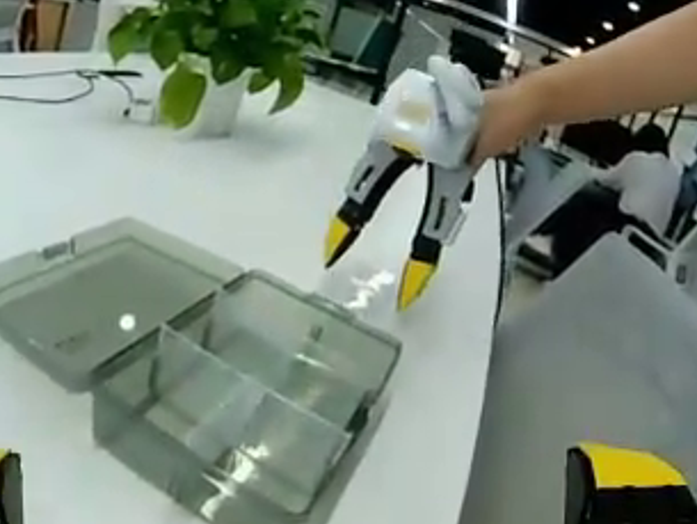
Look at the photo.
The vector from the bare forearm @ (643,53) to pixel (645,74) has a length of 0.018 m.
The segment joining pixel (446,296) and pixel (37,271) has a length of 0.397 m.
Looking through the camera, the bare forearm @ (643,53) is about 0.327 m away.
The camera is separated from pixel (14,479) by 0.085 m.
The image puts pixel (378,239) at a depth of 0.590 m.
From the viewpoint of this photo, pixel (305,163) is 0.777 m away.
